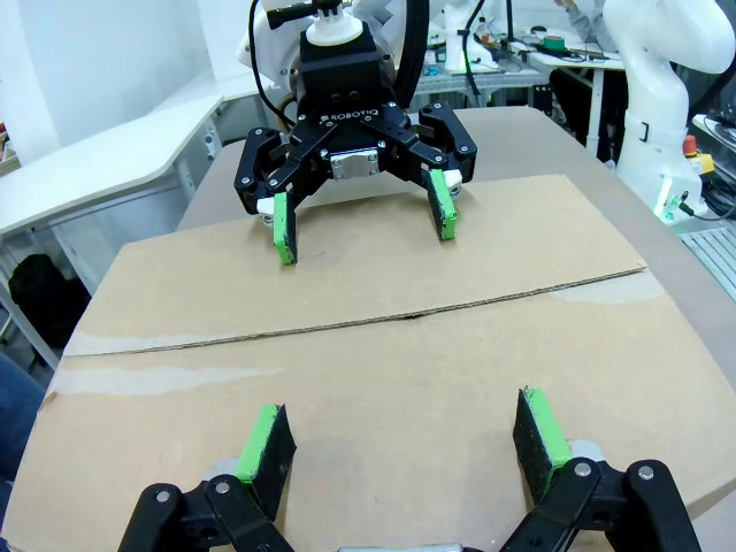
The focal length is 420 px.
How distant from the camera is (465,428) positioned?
0.141m

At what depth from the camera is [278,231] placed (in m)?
0.229

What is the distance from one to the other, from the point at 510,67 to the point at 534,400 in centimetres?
181.4

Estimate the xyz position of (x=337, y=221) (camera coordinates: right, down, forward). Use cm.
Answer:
(-2.0, -3.9, 26.7)

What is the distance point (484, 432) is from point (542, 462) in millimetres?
39

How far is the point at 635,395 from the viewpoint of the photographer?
14.2cm

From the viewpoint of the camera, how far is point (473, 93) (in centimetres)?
149.9

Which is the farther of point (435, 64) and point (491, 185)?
point (435, 64)

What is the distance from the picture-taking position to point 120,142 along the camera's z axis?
94.7 centimetres

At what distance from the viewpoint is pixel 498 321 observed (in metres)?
0.184

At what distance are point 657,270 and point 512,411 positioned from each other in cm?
30.8

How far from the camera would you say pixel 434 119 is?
0.270m

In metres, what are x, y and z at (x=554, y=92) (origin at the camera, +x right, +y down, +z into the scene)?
(0.971, -0.986, 1.869)

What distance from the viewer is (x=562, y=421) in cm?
13.7

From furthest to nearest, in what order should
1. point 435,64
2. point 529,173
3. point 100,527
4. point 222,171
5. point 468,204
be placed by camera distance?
point 435,64, point 222,171, point 529,173, point 468,204, point 100,527

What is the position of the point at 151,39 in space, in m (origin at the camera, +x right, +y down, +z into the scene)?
(-1.148, -1.284, 1.739)

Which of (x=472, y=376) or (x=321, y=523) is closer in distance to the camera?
(x=321, y=523)

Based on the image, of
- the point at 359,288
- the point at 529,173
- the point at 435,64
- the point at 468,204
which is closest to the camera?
the point at 359,288

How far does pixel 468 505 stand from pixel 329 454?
52 mm

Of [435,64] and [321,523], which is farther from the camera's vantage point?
[435,64]

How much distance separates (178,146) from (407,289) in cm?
80.3

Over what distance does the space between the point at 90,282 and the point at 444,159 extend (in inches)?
69.63

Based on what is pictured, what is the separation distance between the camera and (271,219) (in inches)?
9.45
